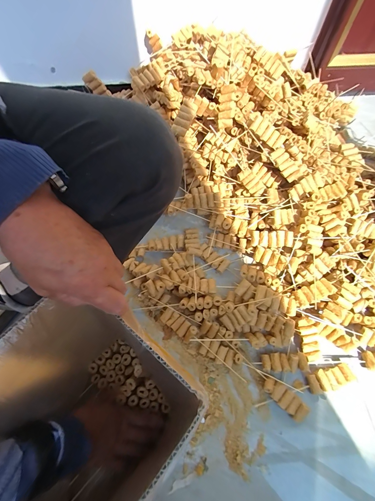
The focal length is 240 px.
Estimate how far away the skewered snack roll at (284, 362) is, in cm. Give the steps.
Edges: (261, 363), (307, 361)
True span ~ 9.9 cm
Apparent span = sqrt((307 - 261)**2 + (363 - 361)**2) = 46 px
Depth = focal length * true span / apparent span = 240 * 9.9 / 46 = 51.7 cm
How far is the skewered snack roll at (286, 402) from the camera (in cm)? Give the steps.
Edges: (267, 377), (308, 414)
True span ~ 10.9 cm
Apparent span = sqrt((308 - 267)**2 + (414 - 377)**2) = 55 px
Depth = focal length * true span / apparent span = 240 * 10.9 / 55 = 47.6 cm
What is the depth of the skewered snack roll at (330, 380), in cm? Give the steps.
Edges: (307, 383), (353, 372)
True span ~ 10.0 cm
Apparent span = sqrt((353 - 307)**2 + (383 - 372)**2) = 47 px
Depth = focal length * true span / apparent span = 240 * 10.0 / 47 = 51.1 cm
